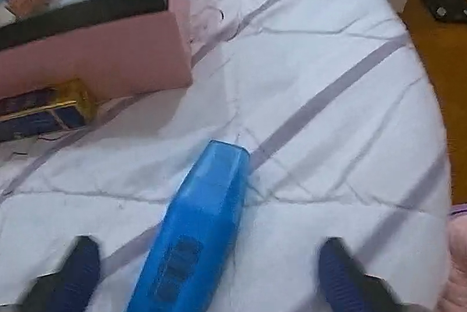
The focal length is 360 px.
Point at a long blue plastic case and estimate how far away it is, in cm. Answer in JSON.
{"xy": [181, 283], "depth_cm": 11.3}
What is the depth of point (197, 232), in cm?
12.1
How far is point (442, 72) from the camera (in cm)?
101.6
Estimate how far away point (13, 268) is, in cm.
13.6
